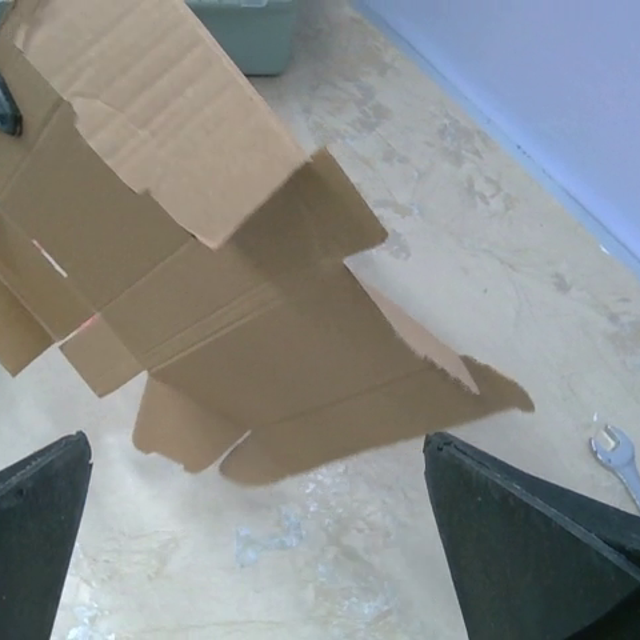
How far in front of the end effector tip, along its axis, is the wrench at pixel [618, 459] in inches? Roughly is fine. Return JSON.
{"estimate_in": 8}

Would lining up on the cardboard at pixel [166, 240] mean heading right? Return JSON.
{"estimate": false}

The wrench at pixel [618, 459] on the left side of the tool? Return JSON.
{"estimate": false}

Depth estimate for the cardboard at pixel [166, 240], please. Give it in inches. Roughly is fine. Return JSON.
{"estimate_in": 11}

